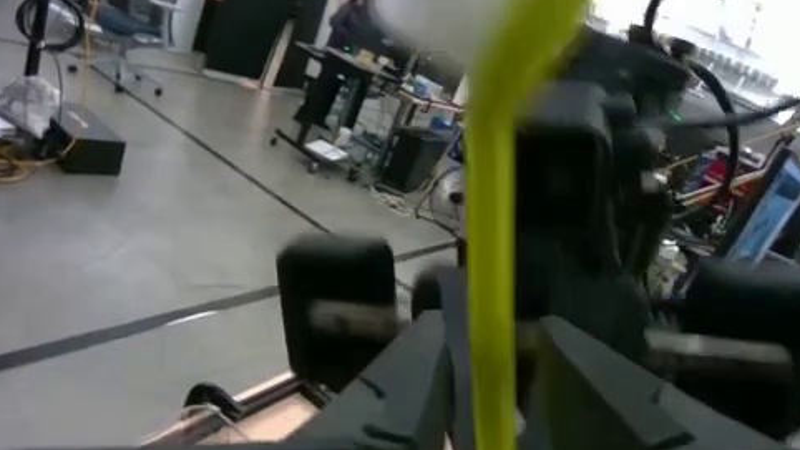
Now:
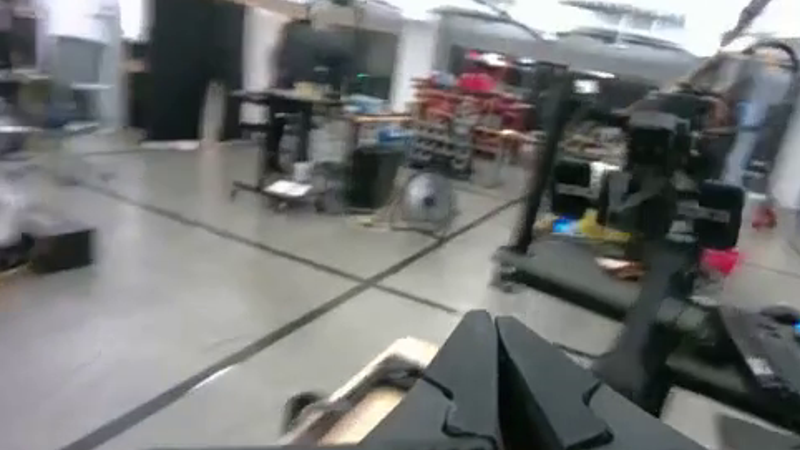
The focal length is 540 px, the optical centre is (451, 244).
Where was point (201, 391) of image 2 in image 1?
[173, 329]
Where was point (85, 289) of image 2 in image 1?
[102, 198]
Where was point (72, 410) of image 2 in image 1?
[51, 314]
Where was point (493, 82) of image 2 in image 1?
hidden
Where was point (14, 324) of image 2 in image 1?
[26, 215]
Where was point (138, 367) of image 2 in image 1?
[126, 289]
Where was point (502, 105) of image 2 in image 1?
hidden
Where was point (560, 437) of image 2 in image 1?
on the gripper
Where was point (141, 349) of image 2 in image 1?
[135, 271]
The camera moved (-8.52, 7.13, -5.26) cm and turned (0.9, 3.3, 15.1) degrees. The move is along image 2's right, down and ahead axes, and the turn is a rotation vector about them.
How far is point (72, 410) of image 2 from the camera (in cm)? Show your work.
Same point in image 1: (51, 314)
Lens distortion: small
Without the rotation = (51, 314) rotated by (-0.9, -3.3, -15.1) degrees = (35, 437)
Parallax in x = 35 - 72 = -37 px
Pixels from centre = 35 - 451 = -416 px
Depth = (focal length · move right - pixels from centre · move ahead) / parallax = (540 · (-8.52) - (-416) · (-5.26)) / (-37) = (-4600.8 - 2188.16) / (-37) = -6788.96 / (-37) = 183.5 cm
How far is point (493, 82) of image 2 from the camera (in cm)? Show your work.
Same point in image 1: hidden, so can't triangulate
Depth by eye ≈ 453.8 cm
